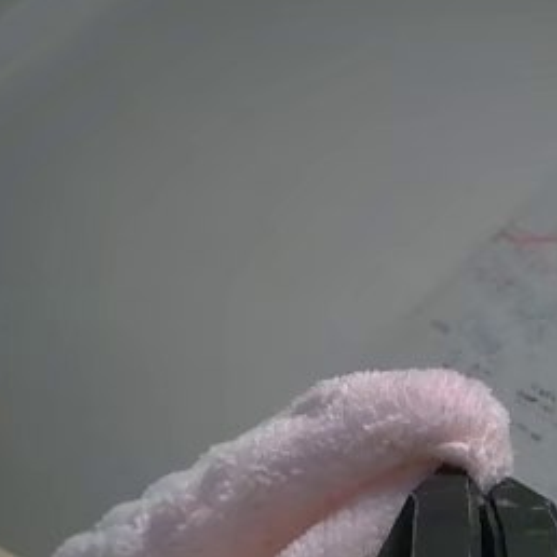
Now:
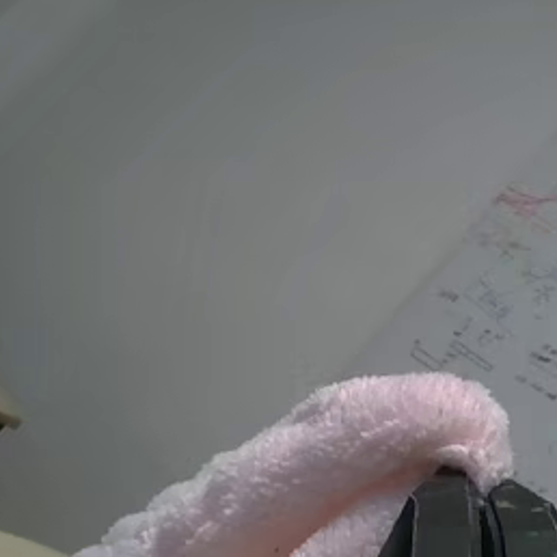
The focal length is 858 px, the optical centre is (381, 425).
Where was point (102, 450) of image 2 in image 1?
[73, 451]
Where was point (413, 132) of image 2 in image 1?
[418, 159]
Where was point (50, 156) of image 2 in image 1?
[49, 148]
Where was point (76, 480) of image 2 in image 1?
[44, 480]
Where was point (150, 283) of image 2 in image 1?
[138, 286]
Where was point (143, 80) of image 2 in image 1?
[150, 81]
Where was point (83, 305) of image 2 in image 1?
[67, 302]
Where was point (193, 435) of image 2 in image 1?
[168, 444]
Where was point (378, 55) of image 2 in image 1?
[389, 79]
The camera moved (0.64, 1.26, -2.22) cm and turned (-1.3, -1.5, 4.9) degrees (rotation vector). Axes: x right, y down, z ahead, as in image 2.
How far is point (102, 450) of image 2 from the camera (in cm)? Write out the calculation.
In image 1: (73, 451)
Lens distortion: small
With the camera's turn undone = (73, 451) rotated by (1.3, 1.5, -4.9) degrees = (101, 456)
Disparity in y = 456 - 450 = 6 px, too small to triangulate
Depth ~ 158.1 cm
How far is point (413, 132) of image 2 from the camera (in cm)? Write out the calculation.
In image 1: (418, 159)
Lens distortion: small
With the camera's turn undone = (418, 159) rotated by (1.3, 1.5, -4.9) degrees = (417, 134)
Disparity in x = 417 - 413 = 4 px, too small to triangulate
Depth ~ 154.5 cm
